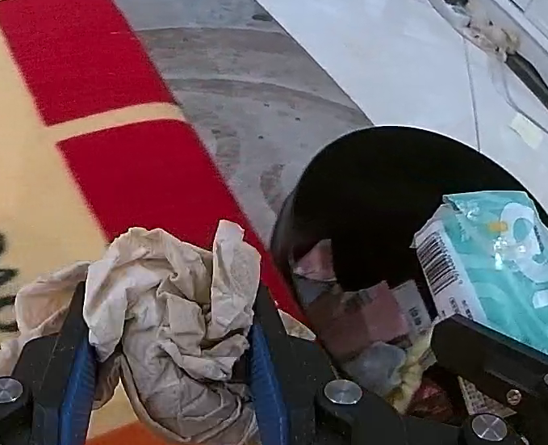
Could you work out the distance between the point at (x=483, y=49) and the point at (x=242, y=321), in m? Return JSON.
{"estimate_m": 1.559}
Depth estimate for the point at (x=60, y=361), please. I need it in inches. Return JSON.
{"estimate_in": 3.2}
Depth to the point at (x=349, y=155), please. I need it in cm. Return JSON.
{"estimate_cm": 28.6}
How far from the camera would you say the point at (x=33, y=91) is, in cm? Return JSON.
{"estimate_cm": 22.1}
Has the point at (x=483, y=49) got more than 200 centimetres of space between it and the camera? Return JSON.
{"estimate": false}
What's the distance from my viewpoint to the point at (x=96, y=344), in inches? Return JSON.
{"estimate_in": 3.5}
